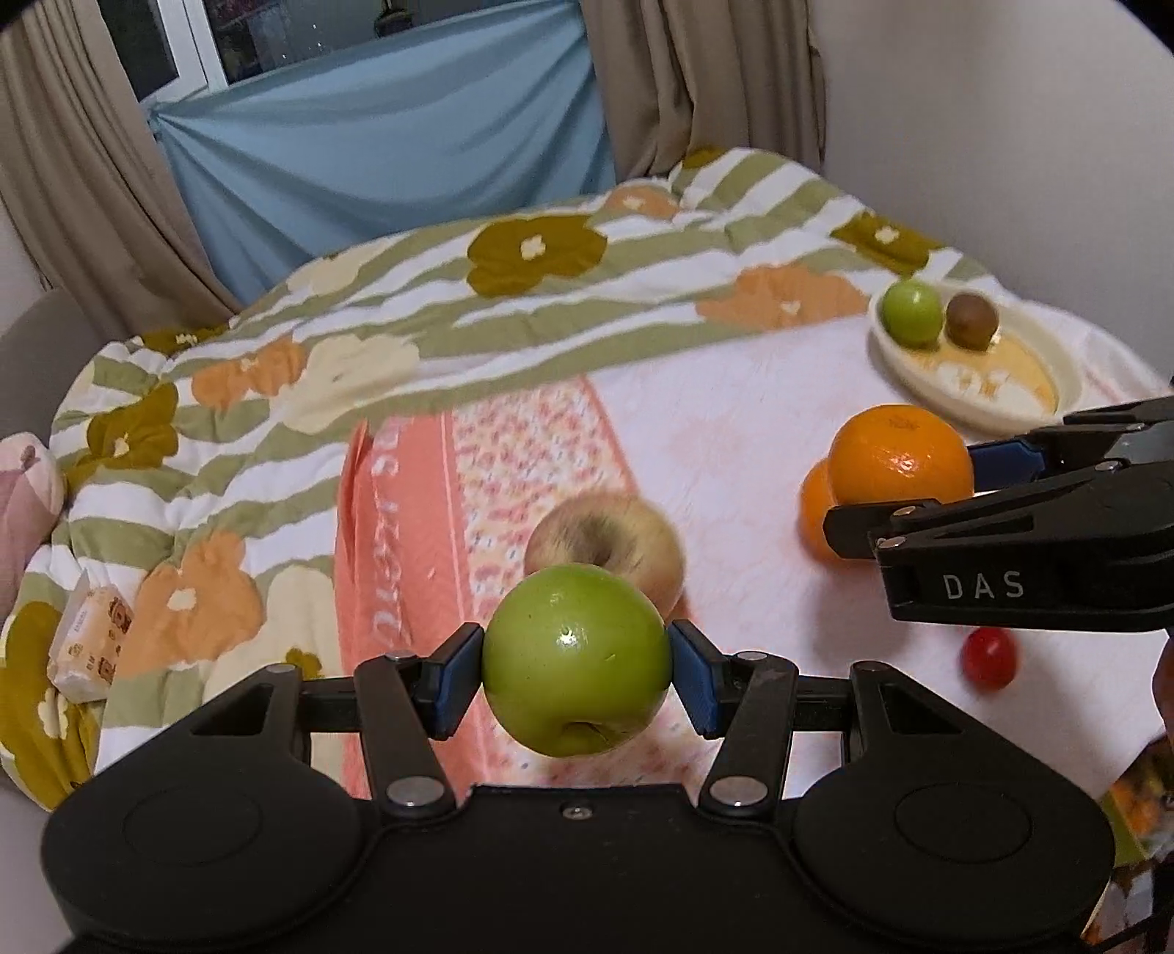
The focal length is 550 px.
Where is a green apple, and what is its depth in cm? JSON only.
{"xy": [577, 660], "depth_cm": 12.4}
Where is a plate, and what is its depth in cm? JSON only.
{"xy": [1021, 385], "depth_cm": 32.5}
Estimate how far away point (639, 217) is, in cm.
89.9
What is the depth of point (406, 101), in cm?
107.2
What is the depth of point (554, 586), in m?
0.137
